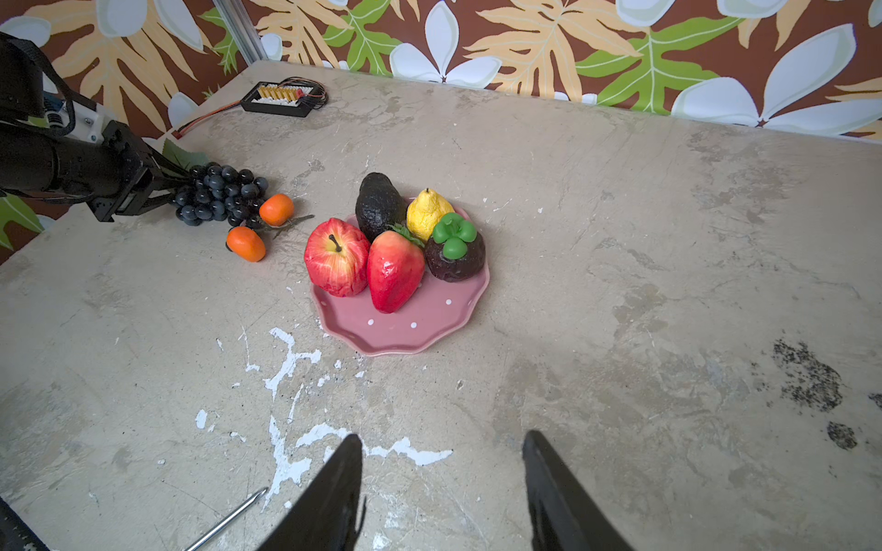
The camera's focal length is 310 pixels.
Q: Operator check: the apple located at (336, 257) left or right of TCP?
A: Left.
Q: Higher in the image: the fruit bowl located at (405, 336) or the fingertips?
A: The fruit bowl located at (405, 336).
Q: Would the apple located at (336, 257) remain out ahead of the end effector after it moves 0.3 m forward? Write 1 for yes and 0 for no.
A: 0
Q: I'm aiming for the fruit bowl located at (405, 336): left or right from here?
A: Left.
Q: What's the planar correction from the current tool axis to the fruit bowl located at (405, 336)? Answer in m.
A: Left: 0.032 m / down: 0.107 m.
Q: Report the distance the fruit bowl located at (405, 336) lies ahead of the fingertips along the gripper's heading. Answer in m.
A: 0.192 m.
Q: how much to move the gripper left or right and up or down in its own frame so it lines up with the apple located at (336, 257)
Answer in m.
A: Left: 0.094 m / down: 0.032 m.
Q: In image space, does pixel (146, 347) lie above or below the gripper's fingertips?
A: Above.
